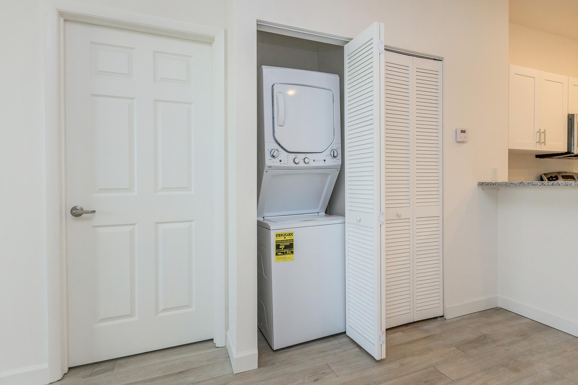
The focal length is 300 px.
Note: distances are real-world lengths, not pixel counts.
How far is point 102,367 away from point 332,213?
6.18 feet

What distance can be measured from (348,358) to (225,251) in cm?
104

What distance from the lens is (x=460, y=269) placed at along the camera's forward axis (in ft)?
8.04

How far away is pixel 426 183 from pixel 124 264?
2.22 m

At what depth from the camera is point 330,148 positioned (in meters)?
2.17

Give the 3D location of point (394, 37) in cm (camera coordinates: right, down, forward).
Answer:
(77, -113, 215)

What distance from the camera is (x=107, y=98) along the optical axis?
180cm

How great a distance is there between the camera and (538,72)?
9.08ft

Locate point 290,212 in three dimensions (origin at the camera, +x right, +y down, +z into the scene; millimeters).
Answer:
(10, 157, 2305)

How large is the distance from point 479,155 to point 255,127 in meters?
1.96

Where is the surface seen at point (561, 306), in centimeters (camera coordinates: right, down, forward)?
(203, 85, 220)

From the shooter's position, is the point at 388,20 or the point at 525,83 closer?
the point at 388,20

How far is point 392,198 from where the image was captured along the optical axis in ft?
7.18

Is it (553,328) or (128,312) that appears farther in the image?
(553,328)

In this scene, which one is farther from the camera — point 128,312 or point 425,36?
point 425,36

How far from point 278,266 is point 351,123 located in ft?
3.57

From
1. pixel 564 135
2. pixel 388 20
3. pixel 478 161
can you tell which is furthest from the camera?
pixel 564 135

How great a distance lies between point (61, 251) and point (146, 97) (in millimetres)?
1034

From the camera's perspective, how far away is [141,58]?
6.07 feet

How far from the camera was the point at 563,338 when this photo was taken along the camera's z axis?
2080 mm

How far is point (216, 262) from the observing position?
201cm

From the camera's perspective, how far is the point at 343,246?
83.9 inches

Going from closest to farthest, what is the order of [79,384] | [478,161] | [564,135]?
1. [79,384]
2. [478,161]
3. [564,135]
